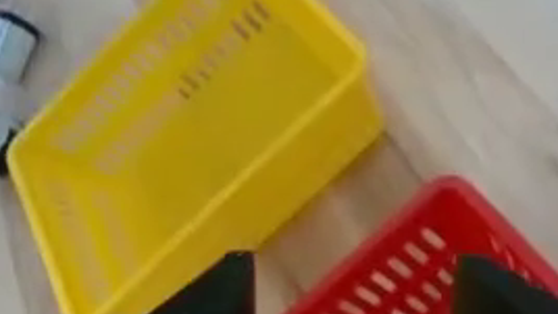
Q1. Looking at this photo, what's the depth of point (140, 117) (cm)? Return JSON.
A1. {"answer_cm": 33.6}

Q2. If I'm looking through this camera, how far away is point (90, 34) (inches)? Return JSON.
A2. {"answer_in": 16.5}

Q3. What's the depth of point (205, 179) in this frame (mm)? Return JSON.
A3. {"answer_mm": 324}

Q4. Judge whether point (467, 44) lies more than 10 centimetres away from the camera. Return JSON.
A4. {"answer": true}

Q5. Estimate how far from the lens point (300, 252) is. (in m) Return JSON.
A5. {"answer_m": 0.285}

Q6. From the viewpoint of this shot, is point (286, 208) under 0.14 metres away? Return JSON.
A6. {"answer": false}

